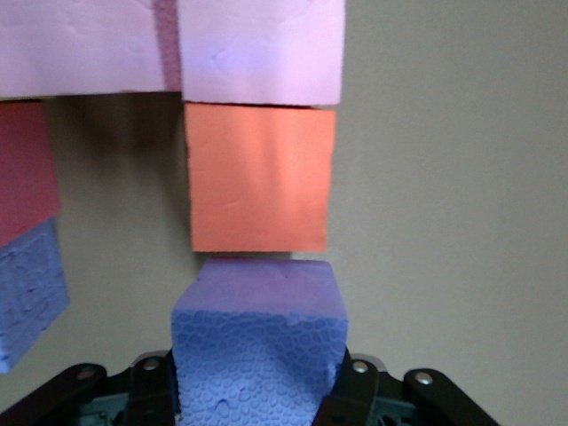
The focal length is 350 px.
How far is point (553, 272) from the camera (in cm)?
24.5
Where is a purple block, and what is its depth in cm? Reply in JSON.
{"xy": [257, 342], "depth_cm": 11.3}
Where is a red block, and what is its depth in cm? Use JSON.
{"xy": [23, 169], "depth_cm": 16.2}
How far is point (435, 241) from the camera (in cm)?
22.7
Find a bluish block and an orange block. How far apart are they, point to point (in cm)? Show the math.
Bluish block: pixel (27, 296), depth ≈ 17.6 cm
Orange block: pixel (259, 178), depth ≈ 14.2 cm
Difference across the image ≈ 13.5 cm
Depth difference = 17.6 − 14.2 = 3.4 cm
Distance = √(difference across the image² + depth difference²) = √(13.5² + 3.4²) = 13.9 cm
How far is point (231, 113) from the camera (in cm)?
13.2
